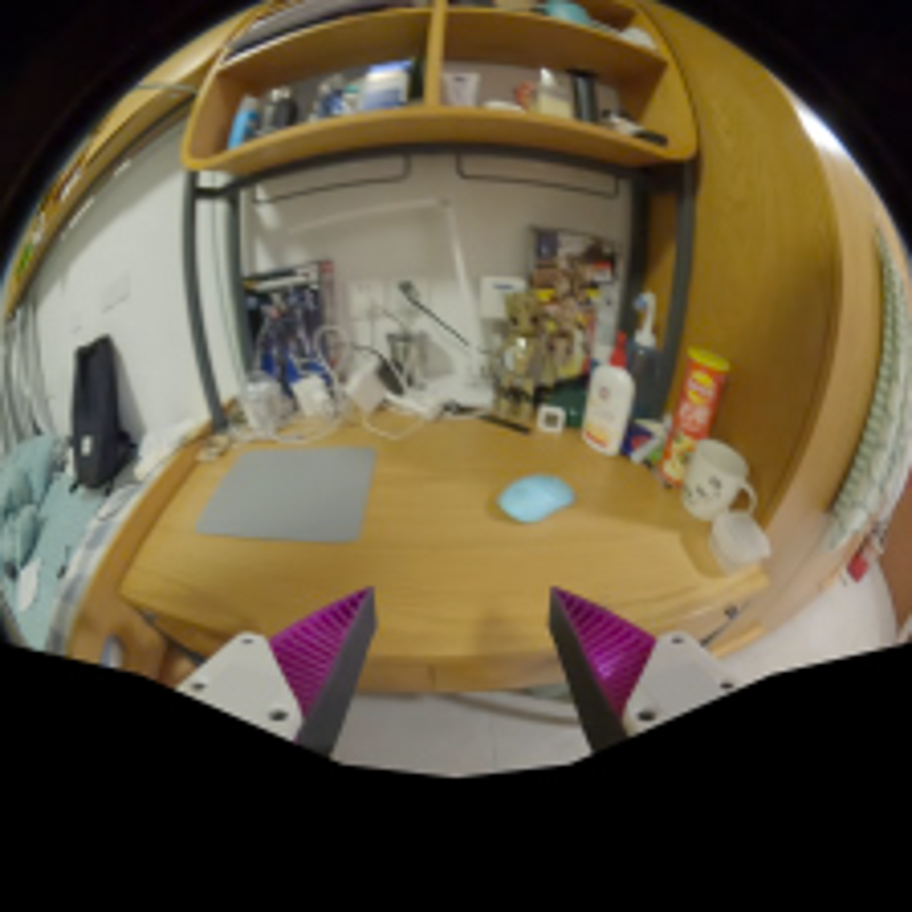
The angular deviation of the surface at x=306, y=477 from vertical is 90°.
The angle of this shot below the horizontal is 34°.
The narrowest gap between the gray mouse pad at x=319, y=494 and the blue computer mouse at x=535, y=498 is 17 cm.
